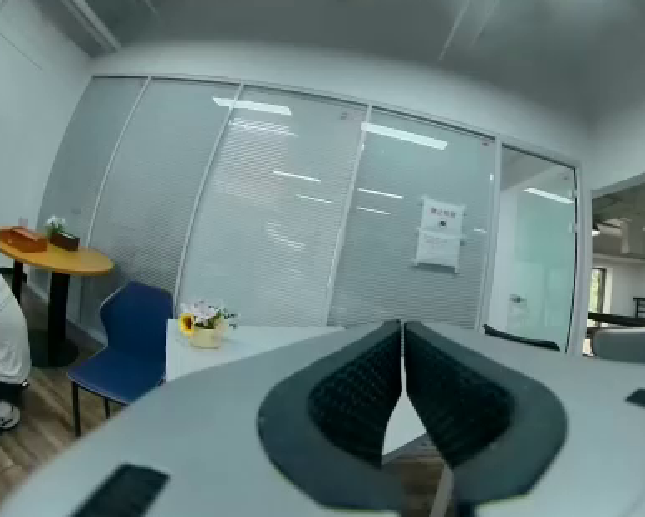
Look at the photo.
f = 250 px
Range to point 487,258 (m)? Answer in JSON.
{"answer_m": 1.602}

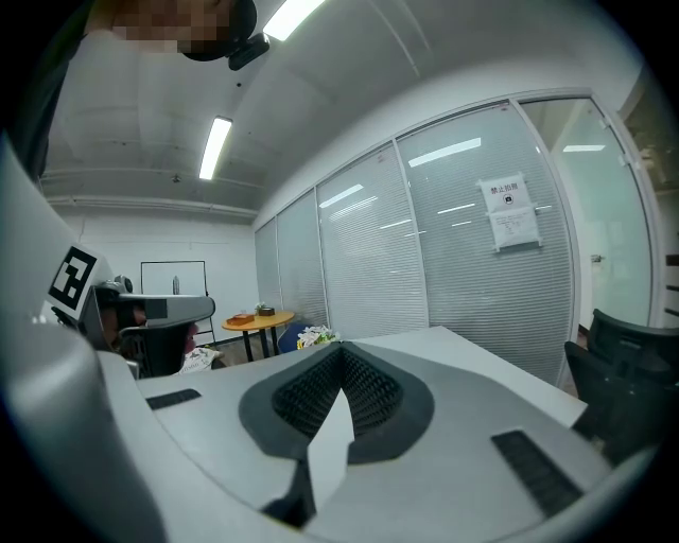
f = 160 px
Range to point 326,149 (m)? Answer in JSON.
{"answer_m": 1.908}

